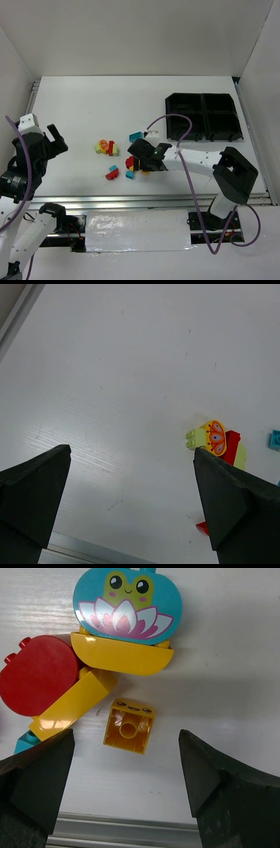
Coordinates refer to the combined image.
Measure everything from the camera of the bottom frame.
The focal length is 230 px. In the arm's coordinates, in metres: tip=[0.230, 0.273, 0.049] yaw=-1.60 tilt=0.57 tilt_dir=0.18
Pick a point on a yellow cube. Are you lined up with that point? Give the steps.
Yellow cube: at (129, 725)
Spot straight below the gripper: (129, 725)
Error right in the picture ≈ -0.001 m
Error up in the picture ≈ -0.002 m
Picture right, in the arm's axes = (cos(yaw), sin(yaw)) = (cos(-1.60), sin(-1.60)) = (-0.029, -1.000)
Picture up, in the arm's axes = (-sin(yaw), cos(yaw)) = (1.000, -0.029)
Move = error right × picture right + error up × picture up = -0.001 × (-0.029, -1.000) + (-0.002) × (1.000, -0.029) = (-0.002, 0.001) m
Goal = tip + move = (0.230, 0.273) + (-0.002, 0.001) = (0.228, 0.274) m
Distance to move = √((-0.002)² + 0.001²) = 0.002 m
Lined up (within 0.02 m)? 0.002 < 0.02, so yes
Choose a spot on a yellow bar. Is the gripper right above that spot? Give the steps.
Yellow bar: at (67, 708)
Spot straight below the gripper: (129, 725)
Error right in the picture ≈ -0.039 m
Error up in the picture ≈ 0.016 m
Picture right, in the arm's axes = (cos(yaw), sin(yaw)) = (cos(-1.60), sin(-1.60)) = (-0.029, -1.000)
Picture up, in the arm's axes = (-sin(yaw), cos(yaw)) = (1.000, -0.029)
Move = error right × picture right + error up × picture up = -0.039 × (-0.029, -1.000) + 0.016 × (1.000, -0.029) = (0.017, 0.039) m
Goal = tip + move = (0.230, 0.273) + (0.017, 0.039) = (0.247, 0.312) m
Distance to move = √(0.017² + 0.039²) = 0.043 m
Lined up (within 0.02 m)? 0.043 ≥ 0.02, so no
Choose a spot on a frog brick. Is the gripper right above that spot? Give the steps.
Frog brick: at (126, 603)
Spot straight below the gripper: (129, 725)
Error right in the picture ≈ 0.001 m
Error up in the picture ≈ 0.080 m
Picture right, in the arm's axes = (cos(yaw), sin(yaw)) = (cos(-1.60), sin(-1.60)) = (-0.029, -1.000)
Picture up, in the arm's axes = (-sin(yaw), cos(yaw)) = (1.000, -0.029)
Move = error right × picture right + error up × picture up = 0.001 × (-0.029, -1.000) + 0.080 × (1.000, -0.029) = (0.080, -0.003) m
Goal = tip + move = (0.230, 0.273) + (0.080, -0.003) = (0.310, 0.270) m
Distance to move = √(0.080² + (-0.003)²) = 0.080 m
Lined up (within 0.02 m)? 0.080 ≥ 0.02, so no
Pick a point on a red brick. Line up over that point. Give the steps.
Red brick: at (38, 679)
Spot straight below the gripper: (129, 725)
Error right in the picture ≈ -0.058 m
Error up in the picture ≈ 0.035 m
Picture right, in the arm's axes = (cos(yaw), sin(yaw)) = (cos(-1.60), sin(-1.60)) = (-0.029, -1.000)
Picture up, in the arm's axes = (-sin(yaw), cos(yaw)) = (1.000, -0.029)
Move = error right × picture right + error up × picture up = -0.058 × (-0.029, -1.000) + 0.035 × (1.000, -0.029) = (0.037, 0.057) m
Goal = tip + move = (0.230, 0.273) + (0.037, 0.057) = (0.267, 0.330) m
Distance to move = √(0.037² + 0.057²) = 0.068 m
Lined up before moving (within 0.02 m)? 0.068 ≥ 0.02, so no
